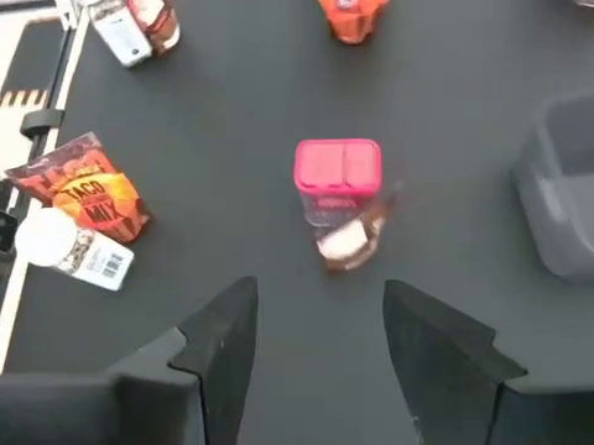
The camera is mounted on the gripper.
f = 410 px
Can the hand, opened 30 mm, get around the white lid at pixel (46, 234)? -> nope
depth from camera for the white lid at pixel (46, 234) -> roughly 316 mm
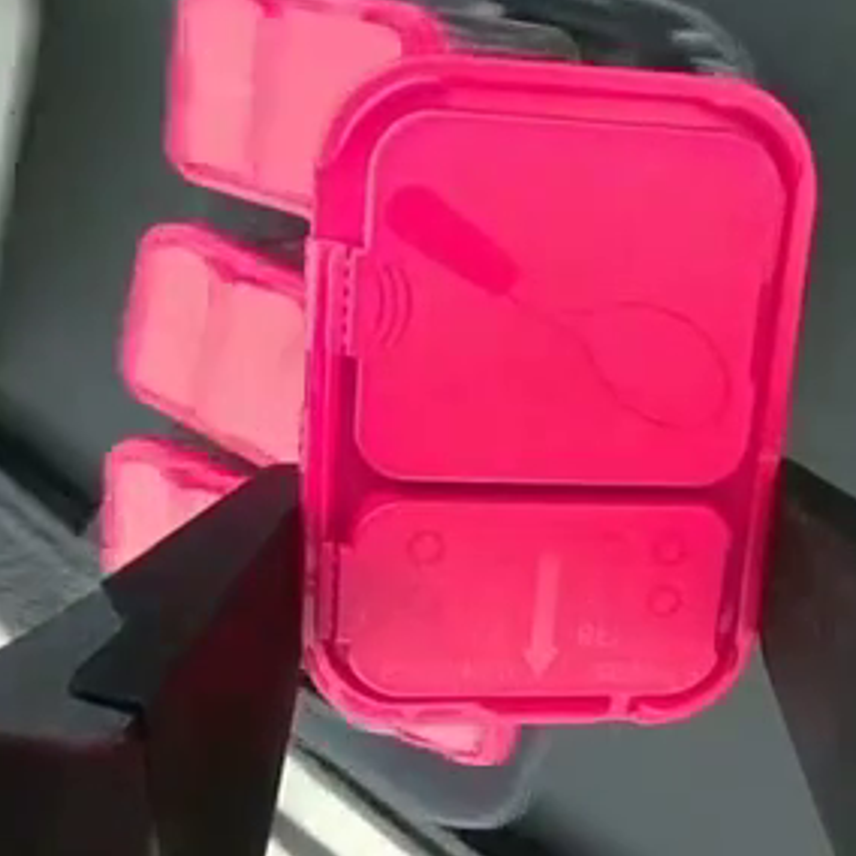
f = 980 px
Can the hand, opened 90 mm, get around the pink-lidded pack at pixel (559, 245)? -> yep
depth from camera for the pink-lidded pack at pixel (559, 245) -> roughly 89 mm
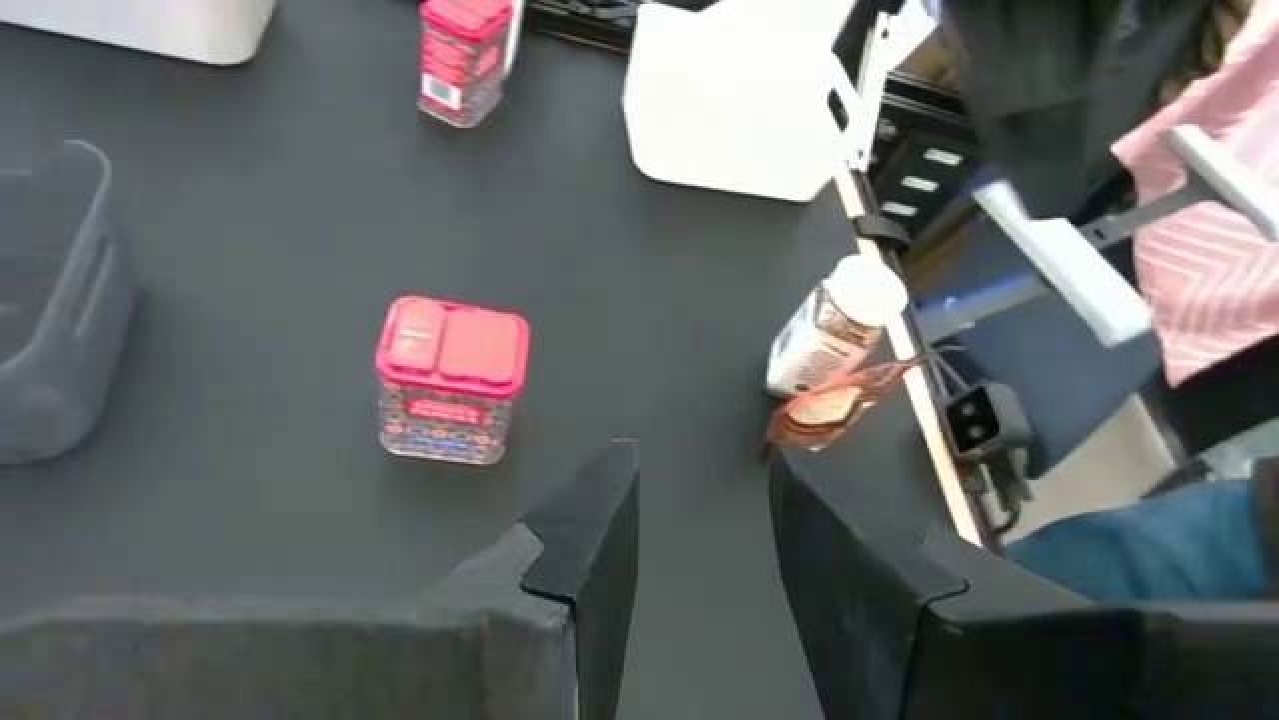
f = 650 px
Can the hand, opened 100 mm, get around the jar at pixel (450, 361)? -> yep
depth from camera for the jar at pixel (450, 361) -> roughly 300 mm
